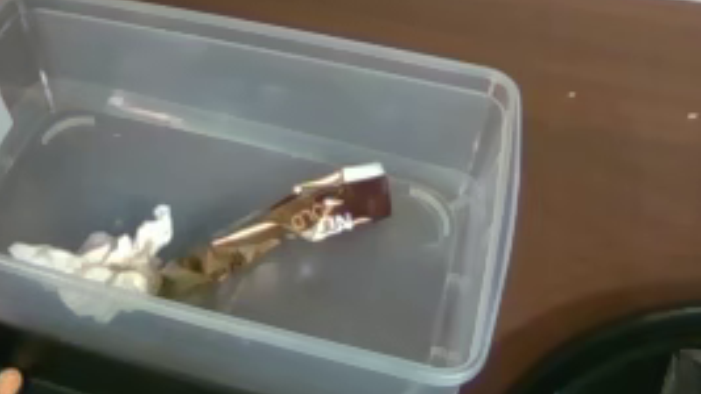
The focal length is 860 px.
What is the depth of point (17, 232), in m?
0.530
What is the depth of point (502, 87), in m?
0.457
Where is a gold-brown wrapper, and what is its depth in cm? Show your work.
Pixel: (334, 203)
Endpoints: (163, 269), (386, 184)
Span in pixels = √((386 − 163)² + (269 − 184)²) = 239 px
Real span ≈ 13.9 cm
Depth = focal length × real span / span in pixels = 860 × 13.9 / 239 = 50.0 cm
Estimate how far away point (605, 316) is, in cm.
48.2
